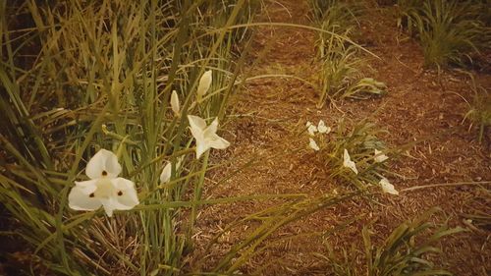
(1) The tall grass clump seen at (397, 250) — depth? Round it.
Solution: 1.6 meters.
